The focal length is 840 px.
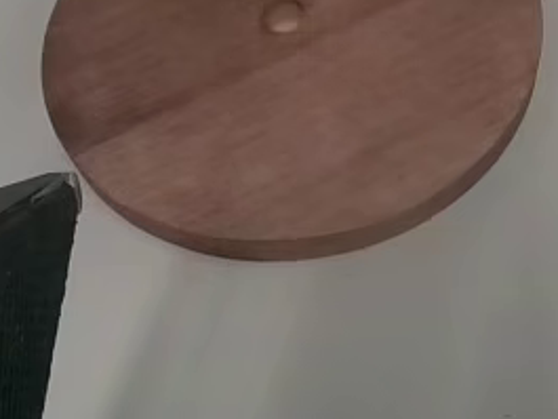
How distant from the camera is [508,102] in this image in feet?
0.68

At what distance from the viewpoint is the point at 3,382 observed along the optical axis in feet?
0.26

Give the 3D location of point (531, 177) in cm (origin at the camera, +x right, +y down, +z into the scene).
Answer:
(6.3, -0.8, 20.7)

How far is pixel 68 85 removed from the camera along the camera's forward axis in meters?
0.23

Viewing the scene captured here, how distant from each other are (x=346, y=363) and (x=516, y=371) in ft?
0.12

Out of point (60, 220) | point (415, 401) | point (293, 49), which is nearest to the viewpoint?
point (60, 220)

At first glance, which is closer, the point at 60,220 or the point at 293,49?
the point at 60,220

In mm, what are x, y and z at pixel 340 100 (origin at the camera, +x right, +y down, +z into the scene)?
(16, -29, 216)

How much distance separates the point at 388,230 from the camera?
0.20 m

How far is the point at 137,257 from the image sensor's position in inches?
8.40

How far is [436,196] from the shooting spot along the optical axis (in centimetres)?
20.1

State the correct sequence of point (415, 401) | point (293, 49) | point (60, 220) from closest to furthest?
point (60, 220)
point (415, 401)
point (293, 49)

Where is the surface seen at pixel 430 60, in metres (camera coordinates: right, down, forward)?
(0.040, -0.040, 0.218)

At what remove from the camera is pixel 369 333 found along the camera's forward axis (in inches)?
7.70

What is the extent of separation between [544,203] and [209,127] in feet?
0.28

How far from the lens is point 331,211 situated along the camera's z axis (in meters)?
0.20

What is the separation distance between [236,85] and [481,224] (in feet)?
0.24

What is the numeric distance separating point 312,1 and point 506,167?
72 millimetres

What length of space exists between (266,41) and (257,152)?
36mm

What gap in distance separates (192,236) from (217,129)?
30 millimetres

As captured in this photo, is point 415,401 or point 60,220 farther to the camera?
point 415,401

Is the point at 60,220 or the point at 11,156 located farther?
the point at 11,156

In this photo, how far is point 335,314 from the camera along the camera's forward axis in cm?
19.9
